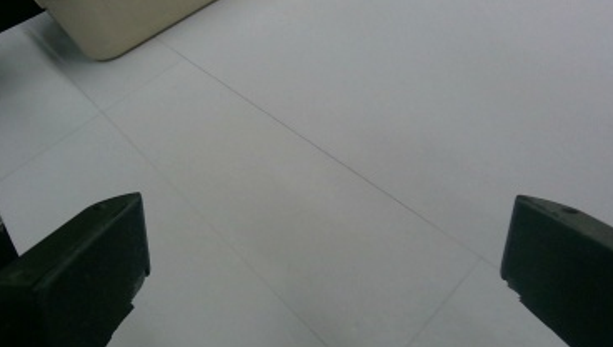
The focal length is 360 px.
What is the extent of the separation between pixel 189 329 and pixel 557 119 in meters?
0.27

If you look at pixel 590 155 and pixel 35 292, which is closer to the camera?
pixel 35 292

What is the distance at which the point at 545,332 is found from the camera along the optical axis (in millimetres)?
177

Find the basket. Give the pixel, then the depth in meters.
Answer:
(120, 15), 0.337 meters

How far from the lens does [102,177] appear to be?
270 millimetres

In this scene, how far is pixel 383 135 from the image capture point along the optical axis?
0.26m

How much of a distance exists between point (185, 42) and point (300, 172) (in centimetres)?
20.8

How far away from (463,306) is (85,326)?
17.9 cm

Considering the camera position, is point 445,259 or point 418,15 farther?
point 418,15

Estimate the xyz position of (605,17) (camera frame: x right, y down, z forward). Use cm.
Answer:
(24.1, -12.6, 30.6)

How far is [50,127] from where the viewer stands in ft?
1.02

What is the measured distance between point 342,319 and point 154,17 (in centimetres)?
33.7

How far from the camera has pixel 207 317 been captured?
0.652 ft

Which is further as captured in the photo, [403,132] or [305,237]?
[403,132]

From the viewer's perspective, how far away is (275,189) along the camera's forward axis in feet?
0.80

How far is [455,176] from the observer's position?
0.23m

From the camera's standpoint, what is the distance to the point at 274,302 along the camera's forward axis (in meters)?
0.20

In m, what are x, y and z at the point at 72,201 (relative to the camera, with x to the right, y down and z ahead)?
(-0.174, 0.020, 0.260)
